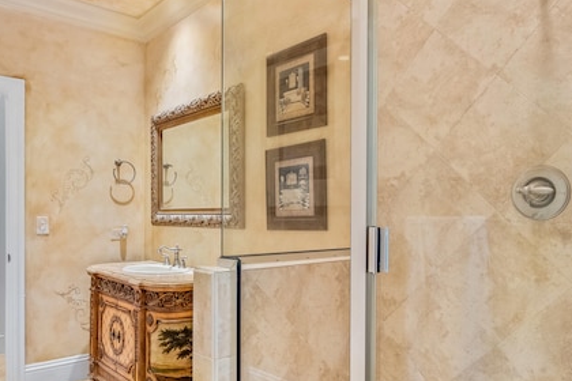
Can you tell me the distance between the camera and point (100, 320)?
2928 millimetres

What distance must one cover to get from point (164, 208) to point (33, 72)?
48.9 inches

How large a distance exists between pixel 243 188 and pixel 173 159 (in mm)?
1700

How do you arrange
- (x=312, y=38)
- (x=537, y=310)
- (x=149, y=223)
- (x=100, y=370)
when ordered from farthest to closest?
(x=149, y=223)
(x=100, y=370)
(x=312, y=38)
(x=537, y=310)

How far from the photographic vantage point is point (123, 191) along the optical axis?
3450mm

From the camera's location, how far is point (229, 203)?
1668 millimetres

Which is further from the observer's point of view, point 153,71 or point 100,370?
point 153,71

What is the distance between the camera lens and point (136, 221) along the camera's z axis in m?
3.50

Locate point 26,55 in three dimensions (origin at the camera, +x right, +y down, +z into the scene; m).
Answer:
(-1.71, -0.89, 3.06)

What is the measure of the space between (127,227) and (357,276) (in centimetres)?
253

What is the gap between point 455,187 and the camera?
1.59 m

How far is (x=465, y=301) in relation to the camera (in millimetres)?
1558

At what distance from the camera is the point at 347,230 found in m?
1.37

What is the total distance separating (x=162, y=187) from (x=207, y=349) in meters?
2.01

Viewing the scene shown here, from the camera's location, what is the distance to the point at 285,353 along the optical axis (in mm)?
1579

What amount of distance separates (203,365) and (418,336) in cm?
75

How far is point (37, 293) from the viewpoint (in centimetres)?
304

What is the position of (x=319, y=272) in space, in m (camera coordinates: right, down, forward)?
(0.11, 0.28, 1.60)

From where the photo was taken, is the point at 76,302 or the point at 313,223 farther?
the point at 76,302

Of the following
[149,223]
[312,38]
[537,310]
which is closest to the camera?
[537,310]

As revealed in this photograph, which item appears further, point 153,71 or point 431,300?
point 153,71

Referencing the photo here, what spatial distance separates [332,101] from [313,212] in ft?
1.24

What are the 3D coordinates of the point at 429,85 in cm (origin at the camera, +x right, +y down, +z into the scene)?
(49, -36, 164)
